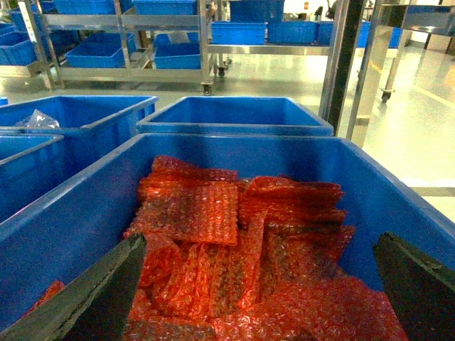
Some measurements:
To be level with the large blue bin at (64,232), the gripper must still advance 124 millimeters.
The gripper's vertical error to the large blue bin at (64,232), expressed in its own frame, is 108 millimeters down.
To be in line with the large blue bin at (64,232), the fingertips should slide 167 millimeters left.
